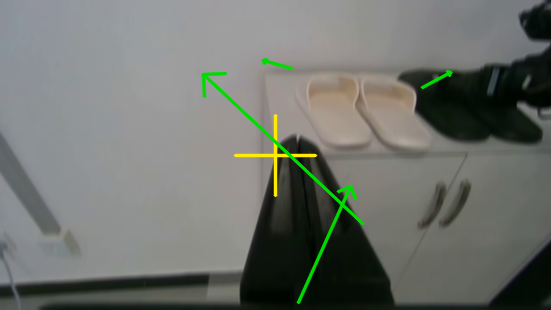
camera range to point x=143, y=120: 19.6 in.
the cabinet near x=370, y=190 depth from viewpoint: 12.9 in.
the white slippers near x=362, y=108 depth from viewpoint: 13.3 in.
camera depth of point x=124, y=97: 18.6 in.
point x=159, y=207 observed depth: 24.2 in.
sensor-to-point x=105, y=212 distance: 23.9 in.
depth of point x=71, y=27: 16.1 in.
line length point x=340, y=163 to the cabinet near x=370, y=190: 2.5 in.
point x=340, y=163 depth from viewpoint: 11.6 in.
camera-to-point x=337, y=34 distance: 18.0 in.
